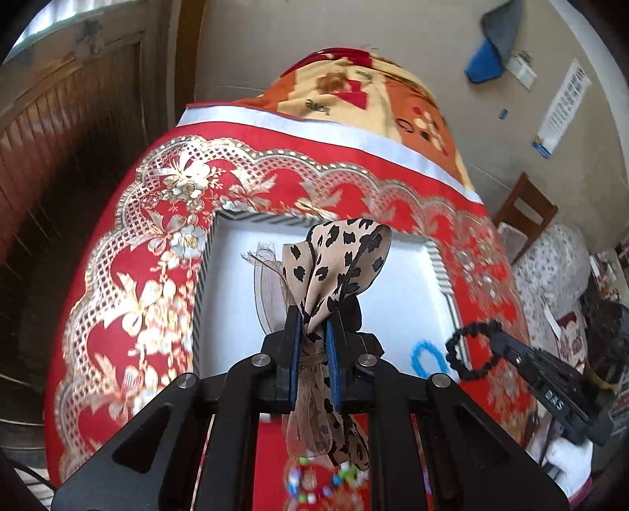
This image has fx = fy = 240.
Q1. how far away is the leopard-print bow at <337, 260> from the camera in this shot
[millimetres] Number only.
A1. 106

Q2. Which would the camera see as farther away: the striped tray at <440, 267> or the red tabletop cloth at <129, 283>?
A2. striped tray

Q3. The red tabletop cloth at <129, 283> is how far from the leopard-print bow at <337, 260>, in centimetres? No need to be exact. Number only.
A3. 26

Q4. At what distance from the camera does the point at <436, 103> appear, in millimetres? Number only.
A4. 555

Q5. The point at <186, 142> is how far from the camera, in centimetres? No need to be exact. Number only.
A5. 34

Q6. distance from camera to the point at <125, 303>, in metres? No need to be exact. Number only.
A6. 0.21

